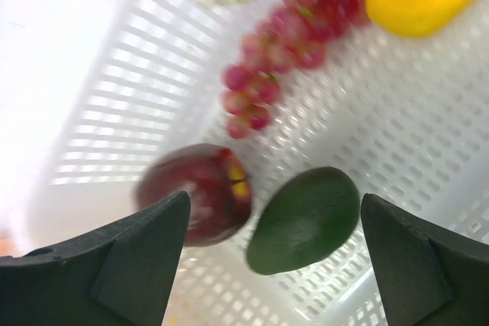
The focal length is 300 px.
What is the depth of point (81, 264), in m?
0.067
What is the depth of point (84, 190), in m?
0.204
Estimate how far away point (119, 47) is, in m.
0.162
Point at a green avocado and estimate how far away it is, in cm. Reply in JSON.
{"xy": [305, 216], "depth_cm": 18.8}
